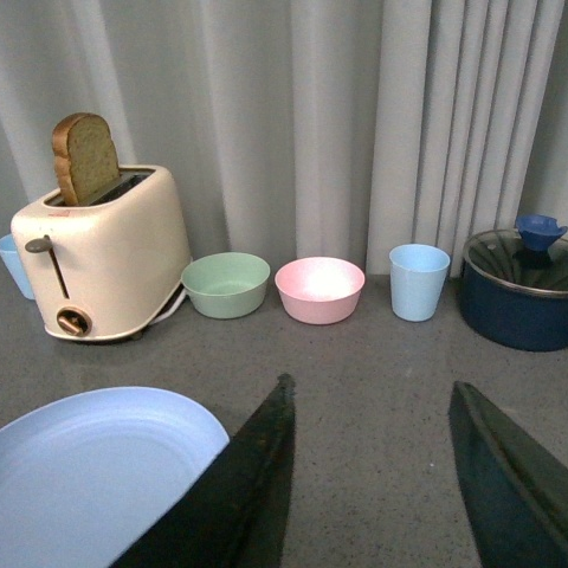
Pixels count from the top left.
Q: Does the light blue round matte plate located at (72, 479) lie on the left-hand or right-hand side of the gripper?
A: From what I can see, left.
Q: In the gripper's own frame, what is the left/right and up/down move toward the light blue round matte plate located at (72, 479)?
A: You'd move 220 millimetres to the left and 262 millimetres down.
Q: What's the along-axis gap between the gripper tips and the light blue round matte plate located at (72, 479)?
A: 181 millimetres in the pointing direction.
